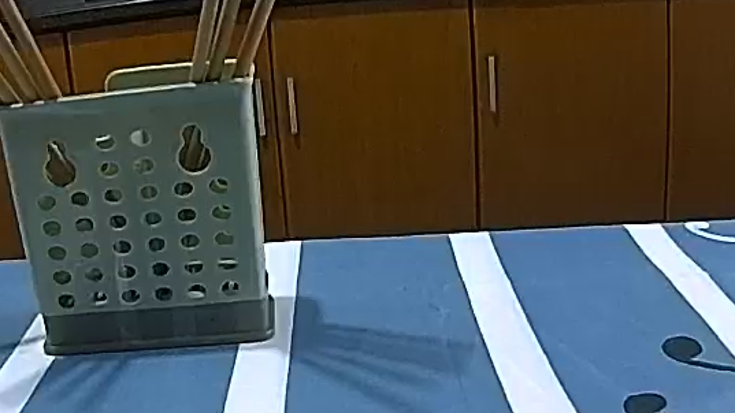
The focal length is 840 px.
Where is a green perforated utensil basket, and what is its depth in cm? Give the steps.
Position in the image: (134, 183)
Edges: (19, 219), (260, 198)
Size in pixels = √((260 - 19)² + (219 - 198)²) = 242 px
Actual size ≈ 12.9 cm
Distance from the camera = focal length · actual size / size in pixels = 840 · 12.9 / 242 = 44.8 cm
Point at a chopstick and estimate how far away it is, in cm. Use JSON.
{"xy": [36, 73], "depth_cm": 39.8}
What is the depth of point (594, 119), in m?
1.557
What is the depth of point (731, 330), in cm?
41.2
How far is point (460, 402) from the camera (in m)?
0.379
